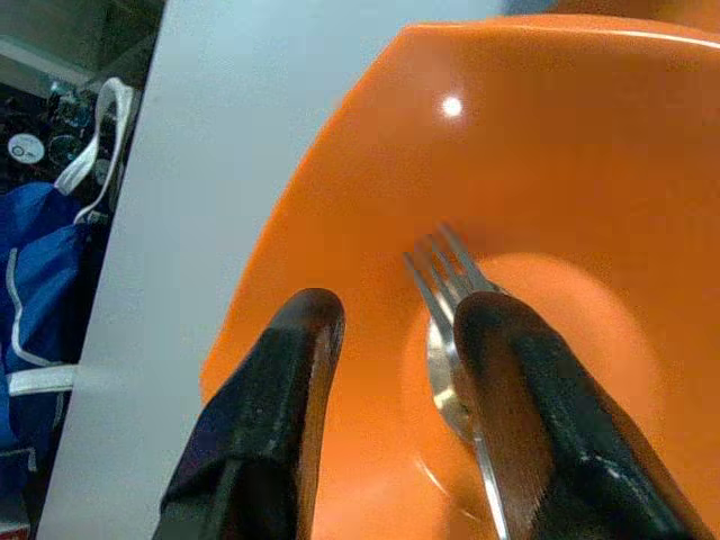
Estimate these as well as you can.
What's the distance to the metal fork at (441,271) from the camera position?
The metal fork at (441,271) sits about 0.151 m away.
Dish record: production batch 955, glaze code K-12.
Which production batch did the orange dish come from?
Batch 955
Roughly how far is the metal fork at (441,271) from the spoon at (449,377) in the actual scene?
Straight line: 0.034 m.
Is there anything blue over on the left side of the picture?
Yes, there is a blue item with white straps or trim on the left.
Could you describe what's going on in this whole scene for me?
Two dark gripper fingers reach over a shiny orange dish that has a metal fork and what looks like a spoon in it. The dish rests on a pale, flat surface. Off to the left, beyond the edge of that surface, are a blue item with white straps and some dark clutter.
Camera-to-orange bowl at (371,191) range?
Roughly 0.142 m.
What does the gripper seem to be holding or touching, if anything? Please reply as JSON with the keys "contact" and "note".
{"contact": "unclear", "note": "The jaws are open and nothing is clasped between them; the right jaw overlaps the cutlery in view, but whether it touches it can't be told."}
